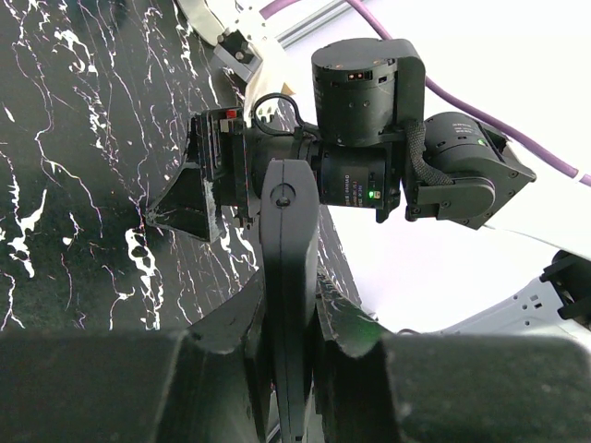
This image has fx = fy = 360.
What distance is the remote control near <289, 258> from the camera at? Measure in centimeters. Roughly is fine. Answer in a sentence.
The remote control near <289, 258> is at a depth of 8 centimeters.

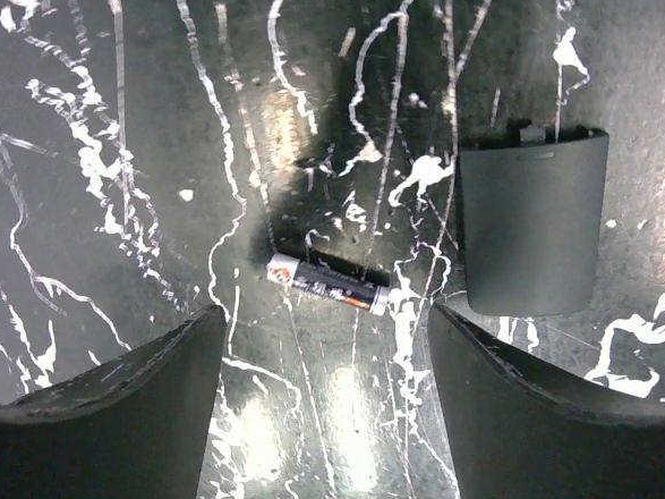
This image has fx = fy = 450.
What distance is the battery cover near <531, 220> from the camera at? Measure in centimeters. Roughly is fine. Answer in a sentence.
The battery cover near <531, 220> is at a depth of 13 centimeters.

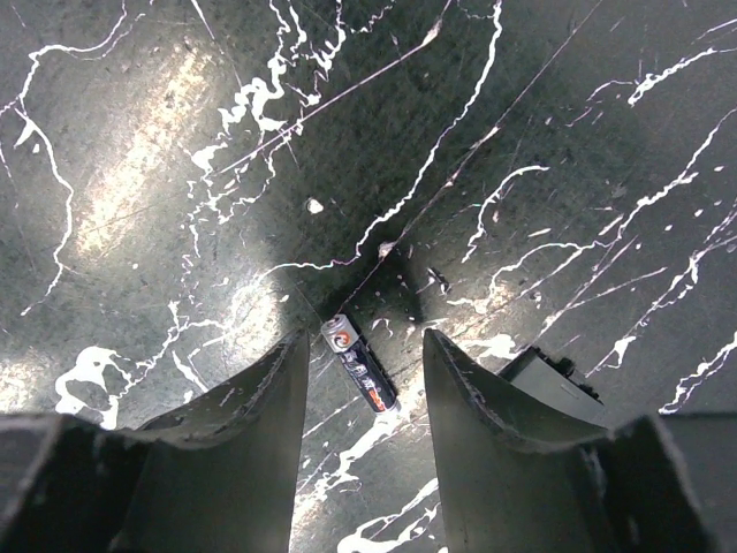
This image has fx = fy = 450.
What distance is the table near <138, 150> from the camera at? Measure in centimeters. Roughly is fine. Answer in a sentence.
The table near <138, 150> is at a depth of 14 centimeters.

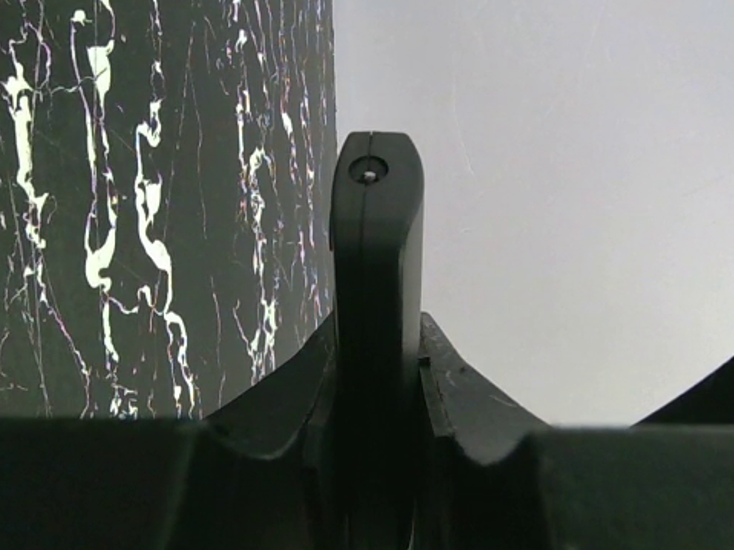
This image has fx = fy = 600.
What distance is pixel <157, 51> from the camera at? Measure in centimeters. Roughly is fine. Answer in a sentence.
Pixel <157, 51> is at a depth of 27 centimeters.

